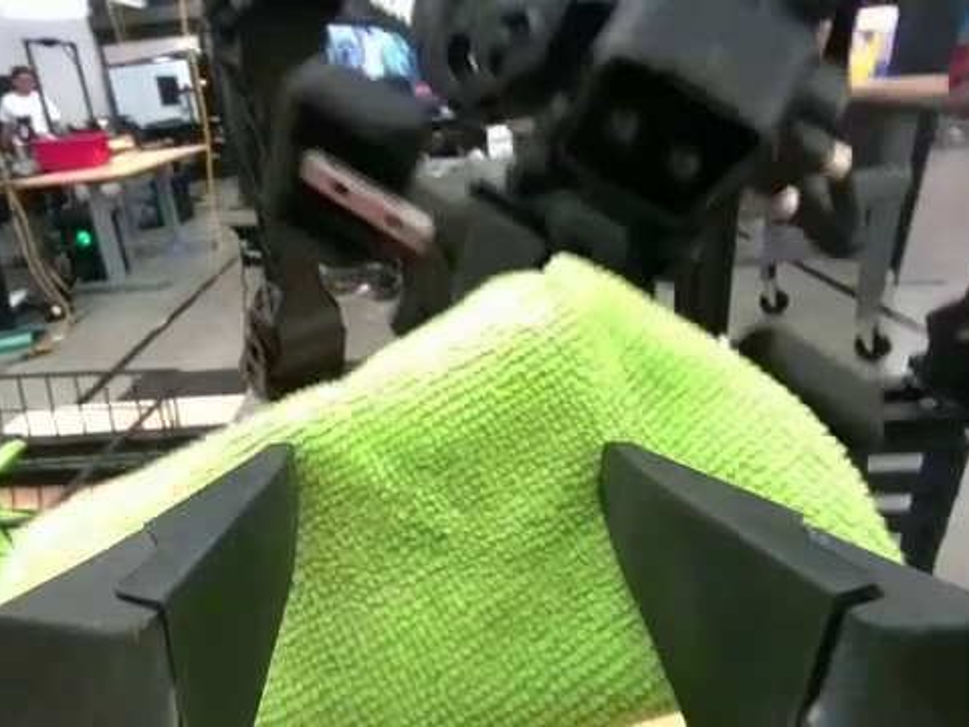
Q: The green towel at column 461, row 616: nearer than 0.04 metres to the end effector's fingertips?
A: Yep
